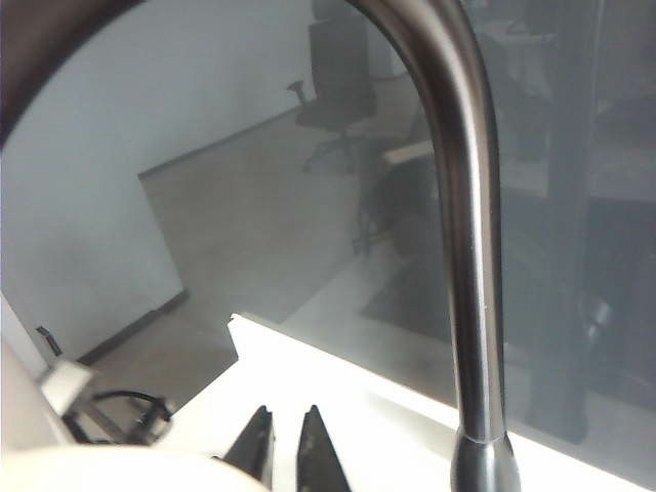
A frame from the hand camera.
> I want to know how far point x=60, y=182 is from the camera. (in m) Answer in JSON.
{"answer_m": 0.708}
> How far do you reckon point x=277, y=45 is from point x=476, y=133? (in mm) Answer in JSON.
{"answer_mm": 194}
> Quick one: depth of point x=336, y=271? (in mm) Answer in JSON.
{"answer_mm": 386}
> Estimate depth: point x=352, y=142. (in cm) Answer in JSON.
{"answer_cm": 30.8}
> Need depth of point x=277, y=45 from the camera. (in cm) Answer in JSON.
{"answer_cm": 30.8}
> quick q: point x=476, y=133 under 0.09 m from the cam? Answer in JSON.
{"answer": false}
